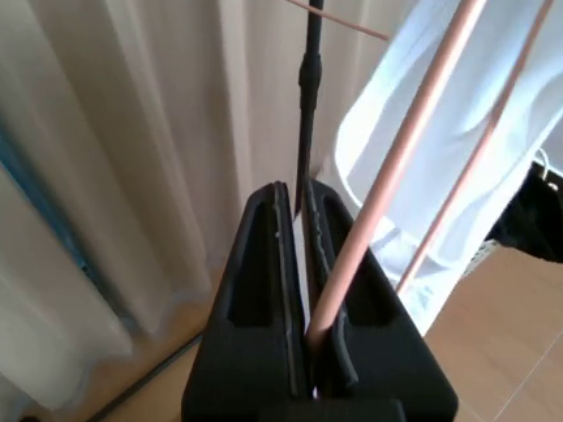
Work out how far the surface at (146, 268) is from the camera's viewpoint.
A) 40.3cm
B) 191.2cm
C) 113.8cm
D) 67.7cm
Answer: C) 113.8cm
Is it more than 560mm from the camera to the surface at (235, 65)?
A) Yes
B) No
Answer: A) Yes
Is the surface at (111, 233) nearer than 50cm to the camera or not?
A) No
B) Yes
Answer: A) No
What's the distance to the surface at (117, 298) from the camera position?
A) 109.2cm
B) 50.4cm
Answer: A) 109.2cm
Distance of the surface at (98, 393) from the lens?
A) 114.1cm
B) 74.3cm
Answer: A) 114.1cm
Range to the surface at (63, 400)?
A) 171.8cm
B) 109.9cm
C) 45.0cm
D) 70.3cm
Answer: B) 109.9cm
